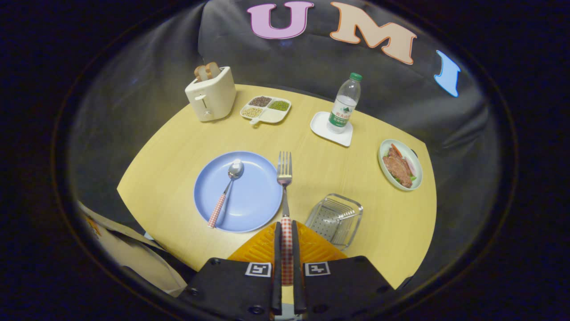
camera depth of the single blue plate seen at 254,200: 309 mm
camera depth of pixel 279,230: 122 mm
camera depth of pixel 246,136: 419 mm
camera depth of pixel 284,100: 501 mm
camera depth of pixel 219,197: 308 mm
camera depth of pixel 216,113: 422 mm
